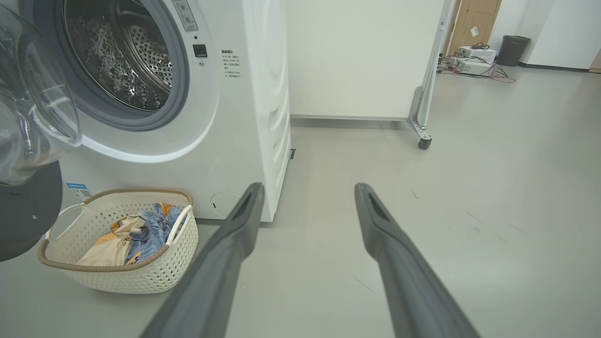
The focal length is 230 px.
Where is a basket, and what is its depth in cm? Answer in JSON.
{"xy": [151, 276], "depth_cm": 46.5}
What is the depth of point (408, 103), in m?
1.068
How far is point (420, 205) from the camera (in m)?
0.745
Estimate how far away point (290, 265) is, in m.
0.587
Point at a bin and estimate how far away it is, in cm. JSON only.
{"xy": [514, 45], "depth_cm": 223.8}
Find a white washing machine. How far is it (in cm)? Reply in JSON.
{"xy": [188, 114], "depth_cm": 48.7}
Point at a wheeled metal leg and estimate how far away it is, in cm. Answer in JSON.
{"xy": [418, 128], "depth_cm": 106.3}
